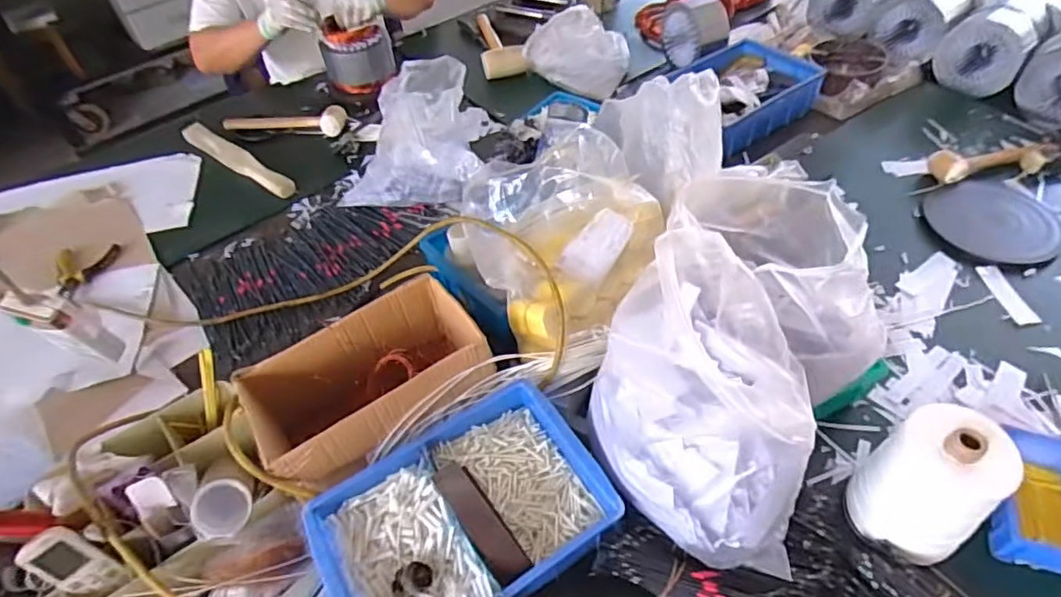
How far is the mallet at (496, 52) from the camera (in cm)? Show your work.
Endpoints: (483, 13), (498, 79)
True span ~ 16.1 cm
Span in pixels = sqrt((498 - 483)**2 + (79 - 13)**2) = 68 px
Focal length ~ 600 px
Depth = focal length * true span / span in pixels = 600 * 16.1 / 68 = 142.1 cm
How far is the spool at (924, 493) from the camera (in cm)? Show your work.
Endpoints: (870, 540), (992, 420)
True span ~ 17.3 cm
Span in pixels = sqrt((992 - 870)**2 + (540 - 420)**2) = 171 px
Depth = focal length * true span / span in pixels = 600 * 17.3 / 171 = 60.7 cm
